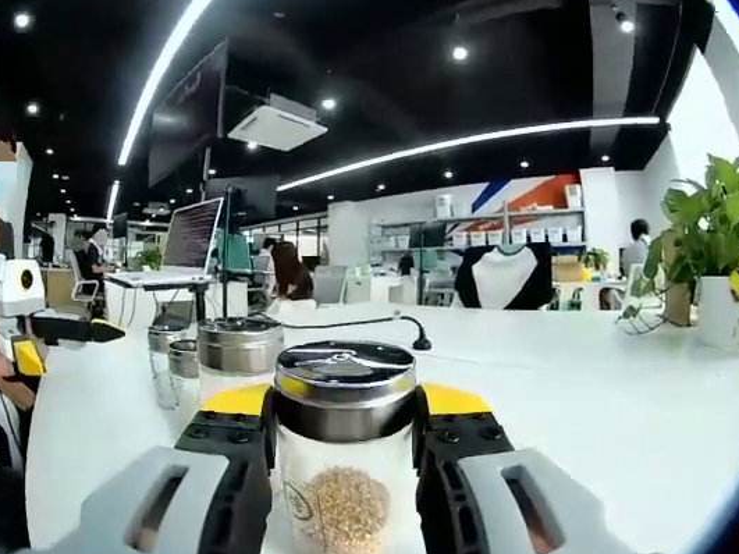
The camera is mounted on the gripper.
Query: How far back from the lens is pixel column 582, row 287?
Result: 210.9 centimetres
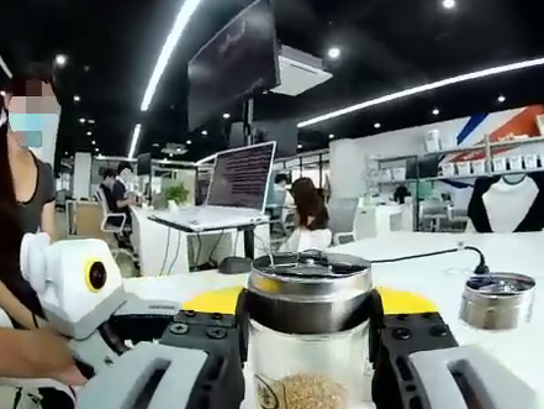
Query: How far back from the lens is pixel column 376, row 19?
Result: 227.9 centimetres
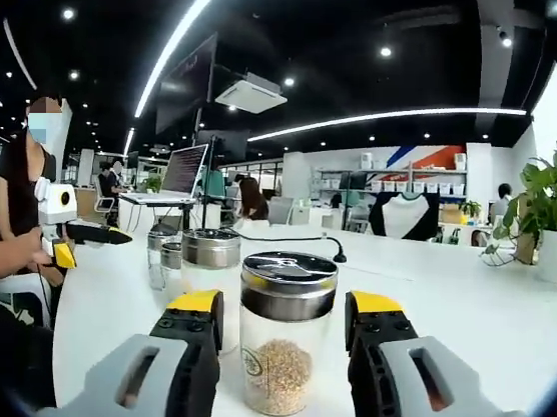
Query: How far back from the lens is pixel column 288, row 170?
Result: 596.5 centimetres
